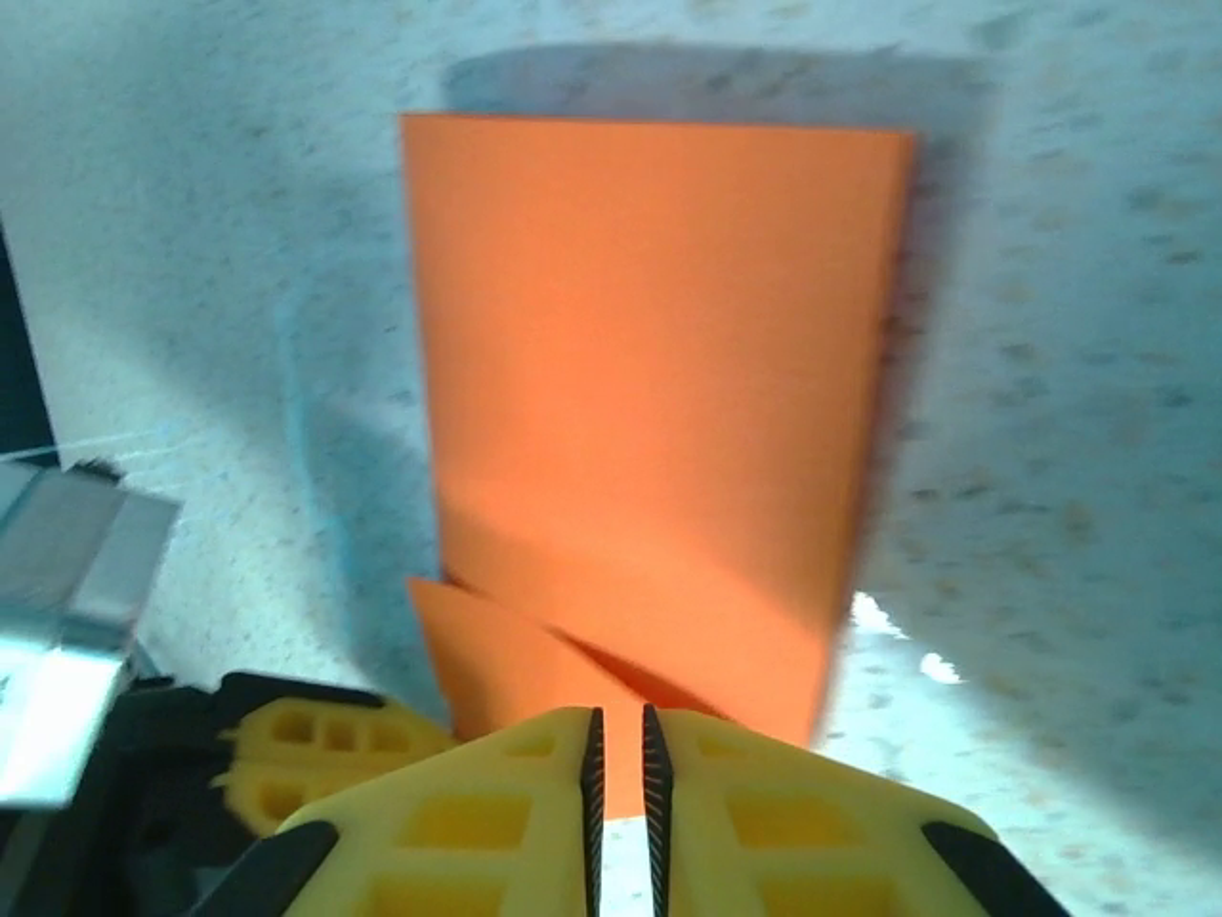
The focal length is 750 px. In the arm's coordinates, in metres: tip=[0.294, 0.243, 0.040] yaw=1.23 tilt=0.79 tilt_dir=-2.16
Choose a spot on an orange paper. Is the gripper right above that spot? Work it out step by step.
Orange paper: at (652, 300)
Spot straight below the gripper: (766, 649)
Offset right in the image ~ -0.020 m
Offset up in the image ~ 0.052 m
Image right, in the arm's axes = (cos(yaw), sin(yaw)) = (cos(1.23), sin(1.23)) = (0.334, 0.942)
Image up, in the arm's axes = (-sin(yaw), cos(yaw)) = (-0.942, 0.334)
Move = offset right * image right + offset up * image up = -0.020 * (0.334, 0.942) + 0.052 * (-0.942, 0.334) = (-0.056, -0.001) m
Goal = tip + move = (0.294, 0.243) + (-0.056, -0.001) = (0.238, 0.242) m
Distance to move = sqrt((-0.056)**2 + (-0.001)**2) = 0.056 m
Lined up (within 0.02 m)? 0.056 >= 0.02, so no
